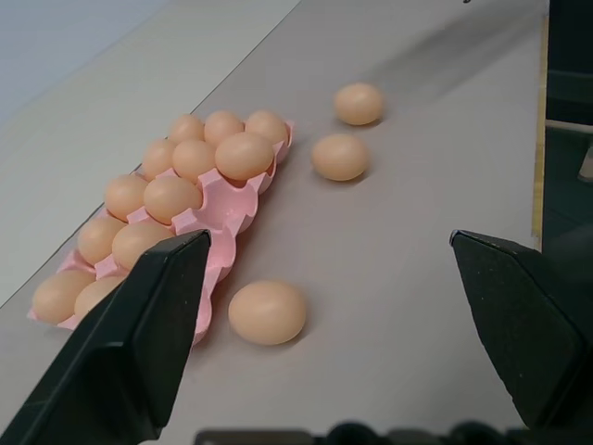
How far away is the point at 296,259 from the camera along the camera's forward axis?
0.263m

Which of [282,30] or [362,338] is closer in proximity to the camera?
[362,338]

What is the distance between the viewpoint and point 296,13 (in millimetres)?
602

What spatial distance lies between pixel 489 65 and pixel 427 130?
122mm

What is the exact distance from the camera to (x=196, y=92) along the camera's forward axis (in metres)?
0.488

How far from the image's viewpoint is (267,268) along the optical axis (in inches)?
10.35

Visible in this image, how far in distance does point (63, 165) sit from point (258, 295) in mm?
372

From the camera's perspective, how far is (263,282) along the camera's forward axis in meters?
0.220

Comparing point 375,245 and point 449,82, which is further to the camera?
point 449,82

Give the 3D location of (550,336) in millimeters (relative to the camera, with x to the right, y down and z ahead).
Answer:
(45, 20, 64)

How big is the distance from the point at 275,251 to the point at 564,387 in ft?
0.722

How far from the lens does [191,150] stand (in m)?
0.306

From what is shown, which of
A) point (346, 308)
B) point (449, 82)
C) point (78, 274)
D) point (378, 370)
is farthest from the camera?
point (449, 82)

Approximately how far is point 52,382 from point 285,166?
0.964 ft

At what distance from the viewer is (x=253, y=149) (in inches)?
11.31

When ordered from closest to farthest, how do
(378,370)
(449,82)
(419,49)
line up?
(378,370) < (449,82) < (419,49)

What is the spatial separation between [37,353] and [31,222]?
177 millimetres

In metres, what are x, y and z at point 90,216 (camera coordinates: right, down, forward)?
(-0.207, -0.008, 0.362)

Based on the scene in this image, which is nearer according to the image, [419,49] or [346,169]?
[346,169]

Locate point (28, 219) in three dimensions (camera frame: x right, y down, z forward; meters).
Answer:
(-0.287, -0.005, 0.385)

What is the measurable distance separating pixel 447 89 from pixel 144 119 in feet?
1.203

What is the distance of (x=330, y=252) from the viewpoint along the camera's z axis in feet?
0.849

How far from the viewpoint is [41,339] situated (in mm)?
270
